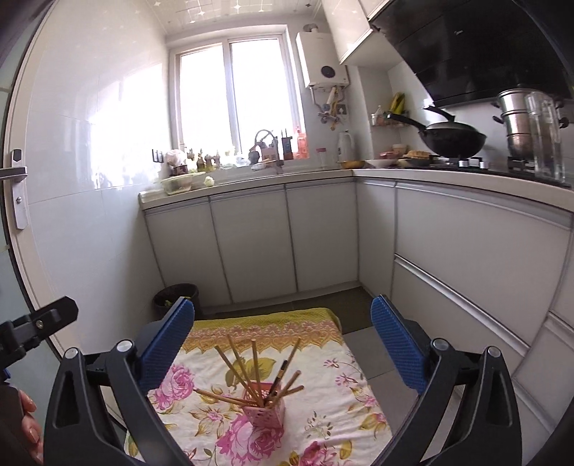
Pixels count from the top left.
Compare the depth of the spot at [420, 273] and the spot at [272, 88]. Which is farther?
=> The farther one is the spot at [272, 88].
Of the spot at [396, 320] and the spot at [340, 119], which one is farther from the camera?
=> The more distant is the spot at [340, 119].
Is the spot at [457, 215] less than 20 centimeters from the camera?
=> no
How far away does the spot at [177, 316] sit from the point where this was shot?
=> The camera is 9.3 centimeters from the spot at [177, 316].
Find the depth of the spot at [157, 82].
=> 119.3 centimeters or so.
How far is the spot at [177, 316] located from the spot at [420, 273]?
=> It's about 85.4 centimeters.
